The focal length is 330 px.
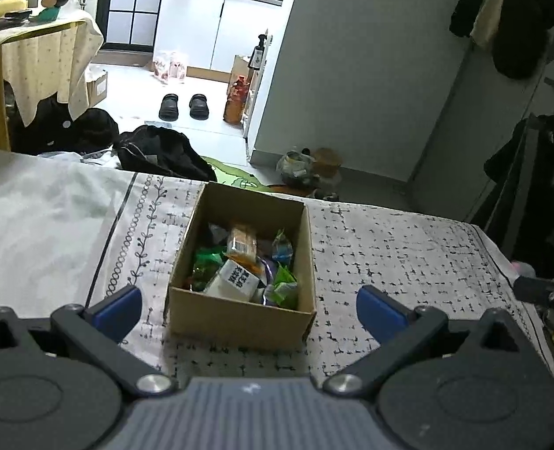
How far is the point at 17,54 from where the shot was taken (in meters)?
0.744

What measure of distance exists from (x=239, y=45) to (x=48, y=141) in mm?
1750

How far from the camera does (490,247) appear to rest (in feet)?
2.299

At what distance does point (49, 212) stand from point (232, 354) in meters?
0.375

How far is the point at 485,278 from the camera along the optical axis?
1.999ft

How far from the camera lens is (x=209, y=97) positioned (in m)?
2.140

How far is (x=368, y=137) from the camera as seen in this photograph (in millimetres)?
1619

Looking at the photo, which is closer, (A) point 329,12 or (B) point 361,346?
(B) point 361,346

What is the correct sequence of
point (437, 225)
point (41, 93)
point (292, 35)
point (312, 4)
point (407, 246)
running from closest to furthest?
point (407, 246) → point (437, 225) → point (41, 93) → point (312, 4) → point (292, 35)

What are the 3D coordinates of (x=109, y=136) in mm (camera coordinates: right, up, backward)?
(-766, 405, -1329)

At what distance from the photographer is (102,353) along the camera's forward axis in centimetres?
6.5

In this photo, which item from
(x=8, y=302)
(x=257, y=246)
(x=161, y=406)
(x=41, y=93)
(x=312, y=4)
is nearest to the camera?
(x=161, y=406)

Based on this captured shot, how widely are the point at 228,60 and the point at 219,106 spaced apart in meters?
0.619

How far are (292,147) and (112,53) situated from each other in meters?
2.201

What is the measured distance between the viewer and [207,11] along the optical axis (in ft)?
6.848

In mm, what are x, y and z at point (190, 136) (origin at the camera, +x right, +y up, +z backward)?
(-463, 480, -1682)

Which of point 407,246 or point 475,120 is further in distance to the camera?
point 475,120

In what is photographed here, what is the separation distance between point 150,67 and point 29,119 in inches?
69.62

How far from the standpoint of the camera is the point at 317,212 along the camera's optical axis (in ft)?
2.105

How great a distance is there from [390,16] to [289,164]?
85.3cm

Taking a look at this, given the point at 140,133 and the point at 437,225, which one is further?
the point at 140,133

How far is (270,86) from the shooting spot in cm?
139.6

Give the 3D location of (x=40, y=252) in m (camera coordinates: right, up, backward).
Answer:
(-0.347, -0.045, -0.390)
